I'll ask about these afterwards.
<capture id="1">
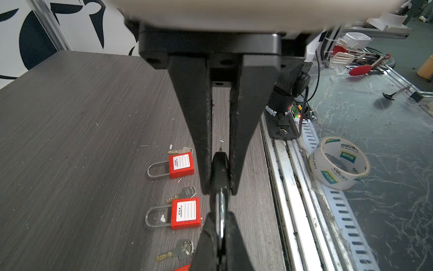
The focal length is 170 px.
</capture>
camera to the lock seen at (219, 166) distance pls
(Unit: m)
0.104 m
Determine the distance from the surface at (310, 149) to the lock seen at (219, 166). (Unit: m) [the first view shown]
0.345 m
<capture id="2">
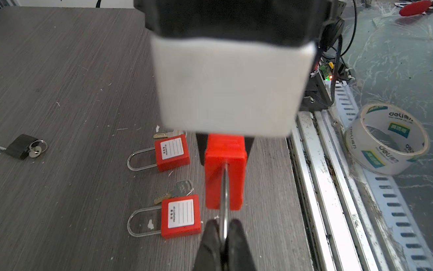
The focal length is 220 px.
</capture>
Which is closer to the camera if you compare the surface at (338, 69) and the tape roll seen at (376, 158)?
the tape roll seen at (376, 158)
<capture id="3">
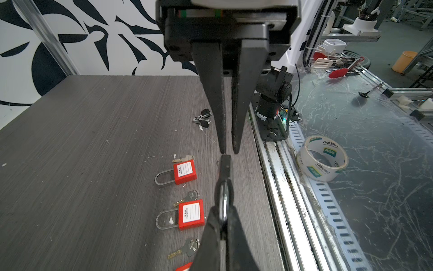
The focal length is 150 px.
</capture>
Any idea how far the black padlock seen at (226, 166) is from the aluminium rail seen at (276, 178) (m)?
0.281 m
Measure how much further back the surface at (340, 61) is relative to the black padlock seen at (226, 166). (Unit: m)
0.592 m
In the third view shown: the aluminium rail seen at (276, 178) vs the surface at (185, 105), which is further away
the surface at (185, 105)
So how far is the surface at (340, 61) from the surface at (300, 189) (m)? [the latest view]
0.668 m
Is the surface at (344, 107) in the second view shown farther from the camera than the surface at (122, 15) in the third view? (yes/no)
no
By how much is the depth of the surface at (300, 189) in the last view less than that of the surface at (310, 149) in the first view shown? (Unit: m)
0.050 m
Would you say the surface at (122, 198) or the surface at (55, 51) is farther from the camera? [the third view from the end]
the surface at (55, 51)
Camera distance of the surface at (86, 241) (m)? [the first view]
0.254 m
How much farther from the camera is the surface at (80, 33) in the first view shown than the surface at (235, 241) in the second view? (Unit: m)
0.539 m
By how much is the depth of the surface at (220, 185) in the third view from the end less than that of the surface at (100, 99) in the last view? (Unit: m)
0.424 m
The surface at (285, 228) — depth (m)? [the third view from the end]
0.280 m
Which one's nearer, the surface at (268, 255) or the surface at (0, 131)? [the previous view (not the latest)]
the surface at (268, 255)
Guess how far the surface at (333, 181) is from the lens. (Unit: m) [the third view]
0.336 m
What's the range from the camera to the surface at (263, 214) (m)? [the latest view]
0.295 m
